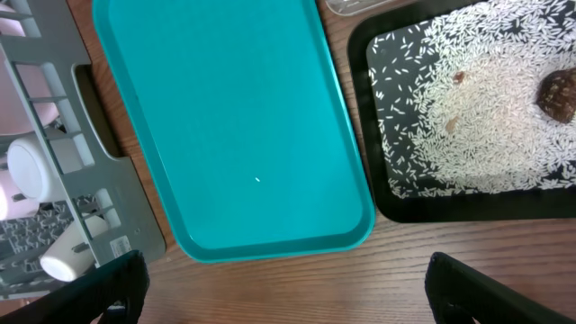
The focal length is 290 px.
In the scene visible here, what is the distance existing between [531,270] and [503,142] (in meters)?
0.127

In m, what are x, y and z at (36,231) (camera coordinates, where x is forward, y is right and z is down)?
(0.552, -0.475, 0.135)

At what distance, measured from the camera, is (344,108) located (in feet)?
0.970

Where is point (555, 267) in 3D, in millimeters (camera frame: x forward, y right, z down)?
(266, 248, 98)

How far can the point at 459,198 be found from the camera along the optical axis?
0.284m

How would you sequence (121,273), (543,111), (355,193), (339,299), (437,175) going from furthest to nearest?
(339,299)
(355,193)
(437,175)
(543,111)
(121,273)

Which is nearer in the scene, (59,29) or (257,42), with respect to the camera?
(257,42)

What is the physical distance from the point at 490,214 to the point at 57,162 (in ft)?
1.664

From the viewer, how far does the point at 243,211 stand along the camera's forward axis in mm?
397

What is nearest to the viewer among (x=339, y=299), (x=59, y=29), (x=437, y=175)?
(x=437, y=175)

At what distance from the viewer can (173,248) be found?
0.477 m

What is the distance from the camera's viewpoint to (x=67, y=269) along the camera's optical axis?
0.440m

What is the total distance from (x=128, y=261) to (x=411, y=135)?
0.269 m

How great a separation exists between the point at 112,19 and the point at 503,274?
56.7 cm

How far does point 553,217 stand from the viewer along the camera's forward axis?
0.802ft

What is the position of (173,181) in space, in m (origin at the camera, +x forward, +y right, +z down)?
(0.435, -0.168, 0.031)

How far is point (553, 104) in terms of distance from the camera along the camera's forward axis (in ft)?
0.734

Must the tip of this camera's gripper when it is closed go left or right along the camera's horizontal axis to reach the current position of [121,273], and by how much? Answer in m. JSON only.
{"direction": "left", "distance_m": 0.046}

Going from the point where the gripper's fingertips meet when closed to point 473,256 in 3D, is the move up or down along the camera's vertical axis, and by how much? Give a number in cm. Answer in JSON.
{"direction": "down", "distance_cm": 6.1}

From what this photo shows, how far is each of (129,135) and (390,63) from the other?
39.0cm

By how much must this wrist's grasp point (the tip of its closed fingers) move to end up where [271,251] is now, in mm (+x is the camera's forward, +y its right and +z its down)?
(291, -18, 85)

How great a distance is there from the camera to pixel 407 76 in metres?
0.276

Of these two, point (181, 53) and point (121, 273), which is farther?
point (181, 53)

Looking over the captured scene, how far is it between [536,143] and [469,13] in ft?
0.409

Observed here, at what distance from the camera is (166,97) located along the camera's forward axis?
40.2cm

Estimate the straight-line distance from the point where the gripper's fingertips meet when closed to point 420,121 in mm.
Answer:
238

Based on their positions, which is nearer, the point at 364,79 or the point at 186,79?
the point at 364,79
